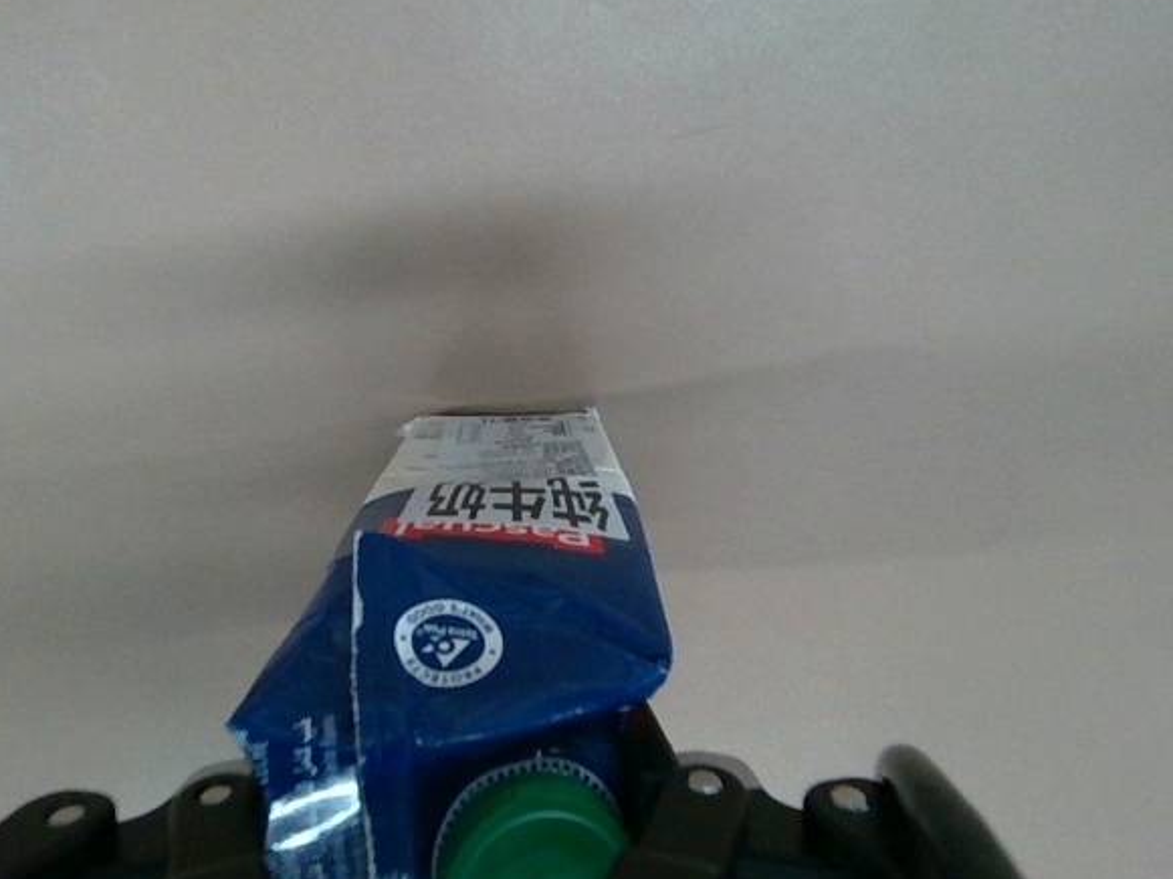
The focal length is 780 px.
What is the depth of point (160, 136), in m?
0.273
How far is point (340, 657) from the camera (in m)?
0.128
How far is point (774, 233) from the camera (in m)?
0.273
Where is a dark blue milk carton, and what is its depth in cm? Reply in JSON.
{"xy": [427, 732], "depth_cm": 11.5}
